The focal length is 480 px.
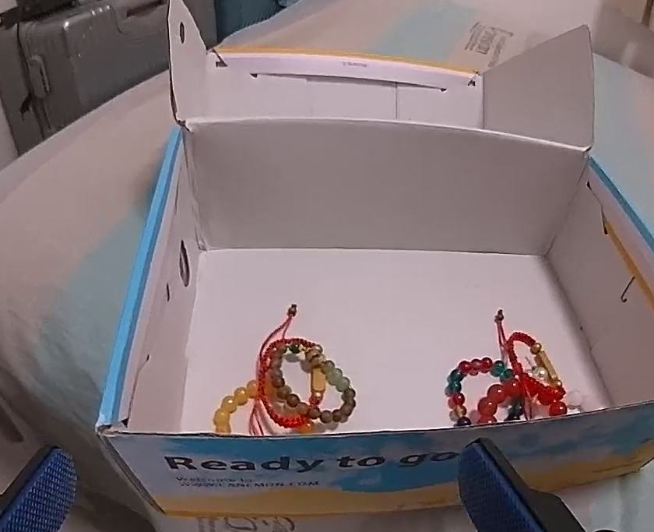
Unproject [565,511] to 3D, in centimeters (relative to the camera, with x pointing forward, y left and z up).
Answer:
(7.5, -4.8, -4.5)

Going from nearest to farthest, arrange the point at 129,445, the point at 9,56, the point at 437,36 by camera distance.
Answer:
1. the point at 129,445
2. the point at 9,56
3. the point at 437,36

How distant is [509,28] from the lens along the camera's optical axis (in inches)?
42.64

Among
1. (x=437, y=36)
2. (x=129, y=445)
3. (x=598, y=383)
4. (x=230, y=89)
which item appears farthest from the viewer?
(x=437, y=36)

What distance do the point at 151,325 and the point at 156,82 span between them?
57.6 centimetres

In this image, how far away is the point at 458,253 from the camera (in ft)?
1.352

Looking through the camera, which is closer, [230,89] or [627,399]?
[627,399]

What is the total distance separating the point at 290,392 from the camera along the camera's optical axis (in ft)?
0.912

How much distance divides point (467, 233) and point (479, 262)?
0.094 feet

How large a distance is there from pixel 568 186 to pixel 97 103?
0.729 m

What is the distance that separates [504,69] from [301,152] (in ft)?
1.037

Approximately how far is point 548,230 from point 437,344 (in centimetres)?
16.5

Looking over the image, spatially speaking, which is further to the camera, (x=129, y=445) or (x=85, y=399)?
(x=85, y=399)

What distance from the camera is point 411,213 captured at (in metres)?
0.382

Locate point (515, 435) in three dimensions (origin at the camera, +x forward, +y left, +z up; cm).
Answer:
(18.0, -8.0, -6.7)

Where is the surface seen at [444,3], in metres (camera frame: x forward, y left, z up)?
(1.148, -0.340, 0.720)

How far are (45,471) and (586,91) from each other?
440 mm

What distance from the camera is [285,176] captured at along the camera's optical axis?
1.138ft

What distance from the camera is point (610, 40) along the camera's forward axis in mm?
1065

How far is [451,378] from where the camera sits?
313 millimetres

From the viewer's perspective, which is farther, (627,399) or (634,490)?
(627,399)

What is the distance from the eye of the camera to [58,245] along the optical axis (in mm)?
377

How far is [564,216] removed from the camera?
0.391 metres
